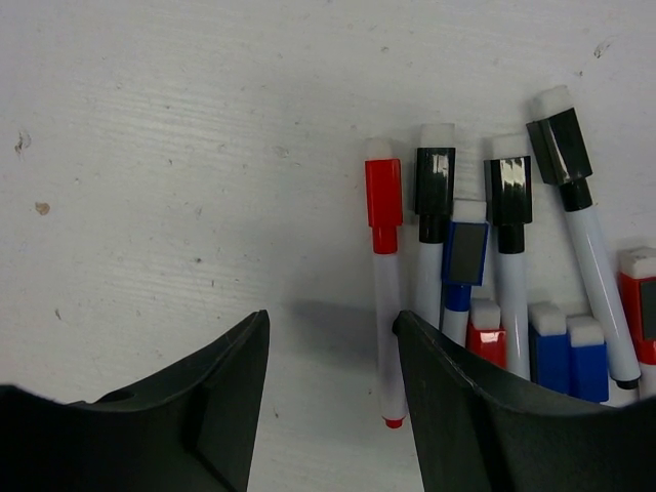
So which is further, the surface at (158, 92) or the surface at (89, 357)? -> The surface at (89, 357)
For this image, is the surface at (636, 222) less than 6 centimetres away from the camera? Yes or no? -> No
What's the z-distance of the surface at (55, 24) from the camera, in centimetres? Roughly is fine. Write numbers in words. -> Fifteen centimetres
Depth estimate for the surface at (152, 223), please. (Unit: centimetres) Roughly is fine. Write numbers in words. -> Sixteen centimetres
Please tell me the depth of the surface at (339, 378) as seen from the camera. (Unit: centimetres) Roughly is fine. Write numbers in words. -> Seventeen centimetres
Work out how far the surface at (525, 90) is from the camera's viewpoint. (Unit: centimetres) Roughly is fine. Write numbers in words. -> Fourteen centimetres
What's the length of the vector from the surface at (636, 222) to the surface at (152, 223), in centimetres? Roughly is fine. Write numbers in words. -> Eighteen centimetres
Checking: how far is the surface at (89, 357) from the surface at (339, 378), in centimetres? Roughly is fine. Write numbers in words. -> Eleven centimetres
